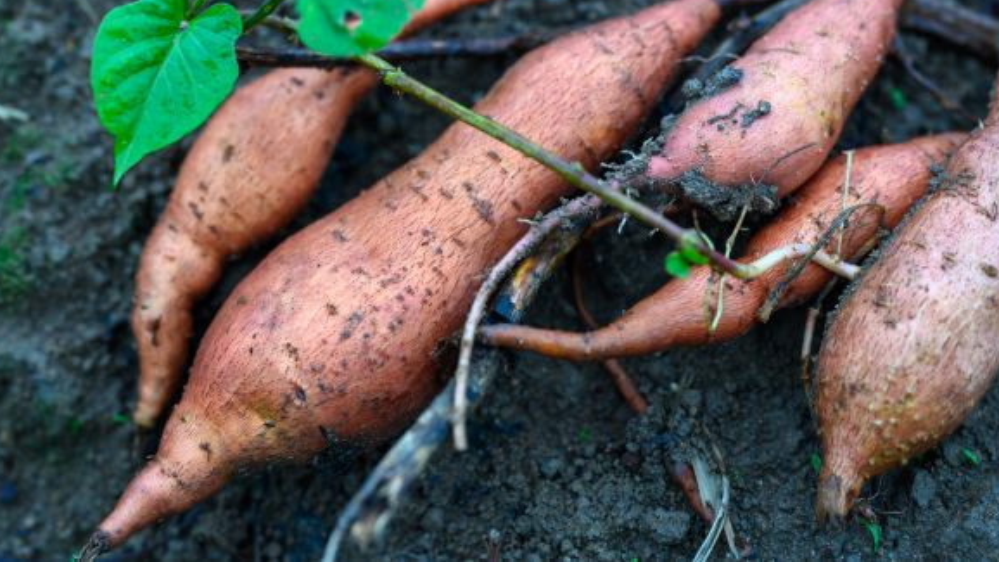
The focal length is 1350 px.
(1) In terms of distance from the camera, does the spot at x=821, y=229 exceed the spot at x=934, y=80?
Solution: Nope.
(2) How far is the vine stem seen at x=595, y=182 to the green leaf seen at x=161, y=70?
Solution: Approximately 0.133 m.
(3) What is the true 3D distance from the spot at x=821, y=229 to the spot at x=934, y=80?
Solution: Approximately 0.125 m.
